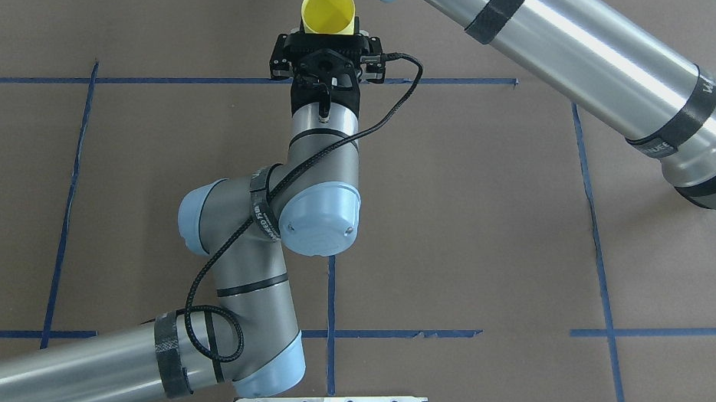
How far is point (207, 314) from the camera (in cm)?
53.8
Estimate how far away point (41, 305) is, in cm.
76.4
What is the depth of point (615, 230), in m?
0.814
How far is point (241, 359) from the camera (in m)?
0.522
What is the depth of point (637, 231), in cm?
81.5
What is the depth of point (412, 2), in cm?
95.2
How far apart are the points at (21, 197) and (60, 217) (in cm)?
6.9
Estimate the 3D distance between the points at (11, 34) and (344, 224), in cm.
77.1
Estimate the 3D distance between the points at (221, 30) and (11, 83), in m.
0.356
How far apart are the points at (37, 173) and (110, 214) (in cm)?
13.8
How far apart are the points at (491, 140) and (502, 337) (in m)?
0.299
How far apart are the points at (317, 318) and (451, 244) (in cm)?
22.5
